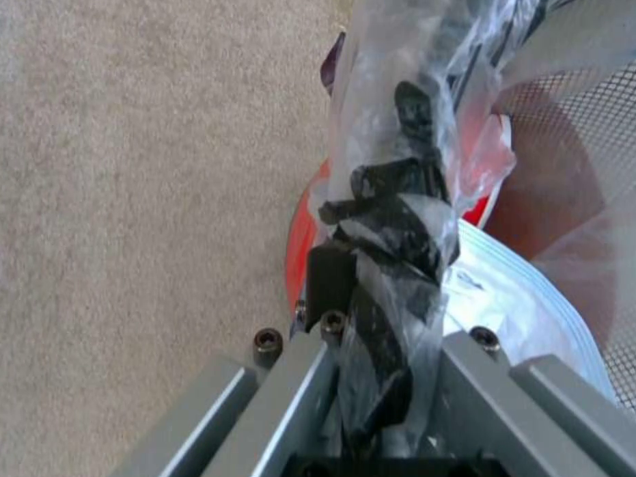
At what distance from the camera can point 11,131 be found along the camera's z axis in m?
0.336

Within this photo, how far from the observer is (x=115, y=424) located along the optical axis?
32.2cm

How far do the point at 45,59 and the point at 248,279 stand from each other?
0.278 m

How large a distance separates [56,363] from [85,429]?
5.5 centimetres

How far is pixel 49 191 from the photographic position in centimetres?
33.6

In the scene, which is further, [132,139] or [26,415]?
[132,139]

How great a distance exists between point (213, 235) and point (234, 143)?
0.282 feet

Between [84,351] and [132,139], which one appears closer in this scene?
[84,351]

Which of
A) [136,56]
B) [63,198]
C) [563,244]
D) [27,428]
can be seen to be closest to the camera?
[563,244]

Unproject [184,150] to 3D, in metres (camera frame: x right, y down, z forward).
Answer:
(-0.151, -0.075, 0.378)

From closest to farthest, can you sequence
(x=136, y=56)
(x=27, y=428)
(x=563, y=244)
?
(x=563, y=244), (x=27, y=428), (x=136, y=56)

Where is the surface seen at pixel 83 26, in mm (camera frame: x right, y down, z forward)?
(-262, -178, 371)

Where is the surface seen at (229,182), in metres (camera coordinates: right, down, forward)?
(-0.102, -0.049, 0.386)

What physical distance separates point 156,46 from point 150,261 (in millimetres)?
189

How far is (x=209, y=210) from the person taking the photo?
1.230ft

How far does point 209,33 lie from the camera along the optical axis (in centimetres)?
40.8

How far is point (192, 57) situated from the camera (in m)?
0.397

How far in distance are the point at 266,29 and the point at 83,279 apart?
0.303m

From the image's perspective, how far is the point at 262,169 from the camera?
0.399 metres

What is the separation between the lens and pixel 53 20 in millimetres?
369

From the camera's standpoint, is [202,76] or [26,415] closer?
[26,415]

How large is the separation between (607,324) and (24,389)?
0.463 metres

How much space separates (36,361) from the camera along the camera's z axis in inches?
12.30
